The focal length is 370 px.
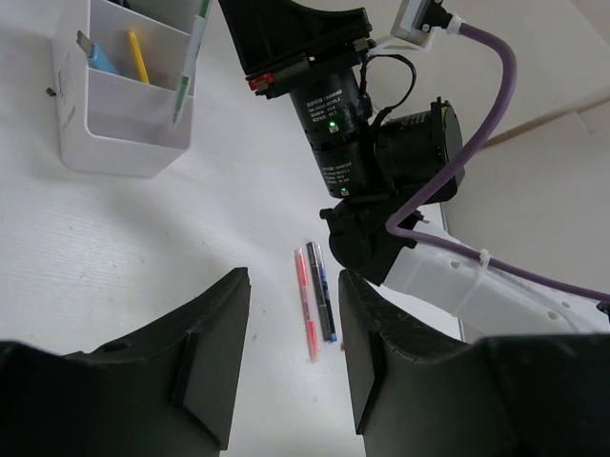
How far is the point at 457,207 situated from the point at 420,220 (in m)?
0.72

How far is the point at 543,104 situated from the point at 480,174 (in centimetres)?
22.0

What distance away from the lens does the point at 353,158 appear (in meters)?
0.31

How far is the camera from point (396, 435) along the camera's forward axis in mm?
66

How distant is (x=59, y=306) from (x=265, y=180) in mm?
294

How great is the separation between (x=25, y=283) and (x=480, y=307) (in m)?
0.38

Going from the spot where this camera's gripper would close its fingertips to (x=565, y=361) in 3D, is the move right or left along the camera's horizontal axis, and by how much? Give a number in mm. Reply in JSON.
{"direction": "right", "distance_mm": 29}

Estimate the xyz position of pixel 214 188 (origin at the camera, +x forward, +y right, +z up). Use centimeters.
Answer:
(45.6, -11.3, 5.5)

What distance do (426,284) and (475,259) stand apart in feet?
0.15

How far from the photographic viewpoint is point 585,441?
0.096 feet

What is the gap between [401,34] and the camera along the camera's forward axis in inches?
10.57

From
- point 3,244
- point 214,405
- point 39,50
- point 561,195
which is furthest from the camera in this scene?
point 561,195

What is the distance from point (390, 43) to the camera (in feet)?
0.90

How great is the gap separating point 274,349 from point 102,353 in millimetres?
402

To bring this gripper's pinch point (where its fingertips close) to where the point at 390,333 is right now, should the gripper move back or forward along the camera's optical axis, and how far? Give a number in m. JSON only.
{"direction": "back", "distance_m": 0.069}

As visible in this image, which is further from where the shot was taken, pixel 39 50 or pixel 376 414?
pixel 39 50

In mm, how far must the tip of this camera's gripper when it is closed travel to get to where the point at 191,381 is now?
77

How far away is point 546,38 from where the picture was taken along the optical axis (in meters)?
0.67

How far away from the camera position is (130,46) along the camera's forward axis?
325 mm

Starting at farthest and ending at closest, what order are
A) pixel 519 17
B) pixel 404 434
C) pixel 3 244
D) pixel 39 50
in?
pixel 519 17 > pixel 39 50 > pixel 3 244 > pixel 404 434

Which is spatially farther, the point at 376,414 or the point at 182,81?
the point at 182,81

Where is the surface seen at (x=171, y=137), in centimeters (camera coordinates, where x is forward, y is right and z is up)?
(37.4, -13.7, 9.7)

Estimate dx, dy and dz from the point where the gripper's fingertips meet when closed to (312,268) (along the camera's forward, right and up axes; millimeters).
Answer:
(387, 12, -34)

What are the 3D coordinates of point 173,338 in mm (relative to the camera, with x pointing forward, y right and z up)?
(79, -29, -22)

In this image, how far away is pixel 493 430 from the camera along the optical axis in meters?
0.03

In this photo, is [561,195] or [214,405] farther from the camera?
[561,195]

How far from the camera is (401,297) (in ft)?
2.25
